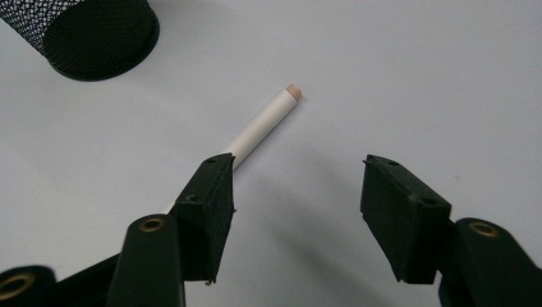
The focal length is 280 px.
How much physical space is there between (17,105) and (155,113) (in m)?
0.10

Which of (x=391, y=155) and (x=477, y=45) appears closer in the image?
(x=391, y=155)

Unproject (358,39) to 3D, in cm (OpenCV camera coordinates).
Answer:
(6.4, -8.3, 20.2)

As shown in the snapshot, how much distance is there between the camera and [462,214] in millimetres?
148

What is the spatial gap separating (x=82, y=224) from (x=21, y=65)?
142 mm

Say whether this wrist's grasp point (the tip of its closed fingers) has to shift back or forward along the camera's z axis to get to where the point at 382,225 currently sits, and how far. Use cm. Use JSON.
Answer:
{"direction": "back", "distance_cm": 2.9}

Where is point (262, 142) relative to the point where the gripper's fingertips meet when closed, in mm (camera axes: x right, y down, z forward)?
(-14, -13, 59)

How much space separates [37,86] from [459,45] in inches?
11.89

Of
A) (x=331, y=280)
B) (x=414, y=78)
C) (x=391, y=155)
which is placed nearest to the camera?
(x=331, y=280)

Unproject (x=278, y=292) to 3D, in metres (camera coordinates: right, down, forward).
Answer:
(0.004, 0.069, 0.138)

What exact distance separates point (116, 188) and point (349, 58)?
0.570 feet

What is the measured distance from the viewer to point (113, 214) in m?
0.16

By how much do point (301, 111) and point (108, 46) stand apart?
0.14 meters

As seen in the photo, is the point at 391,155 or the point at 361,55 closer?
the point at 391,155

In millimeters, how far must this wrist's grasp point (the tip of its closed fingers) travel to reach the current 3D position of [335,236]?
57

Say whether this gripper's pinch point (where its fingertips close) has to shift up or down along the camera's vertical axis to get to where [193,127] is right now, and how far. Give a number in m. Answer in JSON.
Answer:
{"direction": "up", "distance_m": 0.023}

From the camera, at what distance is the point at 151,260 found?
0.05 metres

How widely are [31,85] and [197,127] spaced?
131mm

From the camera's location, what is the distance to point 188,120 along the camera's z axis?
0.18m

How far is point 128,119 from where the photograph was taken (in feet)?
0.60

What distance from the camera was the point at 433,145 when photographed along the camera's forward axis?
0.542 ft

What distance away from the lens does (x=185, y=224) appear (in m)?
0.07

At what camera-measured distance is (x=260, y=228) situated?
0.494 feet

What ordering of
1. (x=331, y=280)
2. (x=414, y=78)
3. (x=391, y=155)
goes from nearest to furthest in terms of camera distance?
(x=331, y=280), (x=391, y=155), (x=414, y=78)

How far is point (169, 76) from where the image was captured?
7.72 inches

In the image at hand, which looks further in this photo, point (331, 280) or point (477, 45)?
point (477, 45)

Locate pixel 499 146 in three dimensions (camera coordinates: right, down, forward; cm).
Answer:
(13.5, -0.4, 16.3)
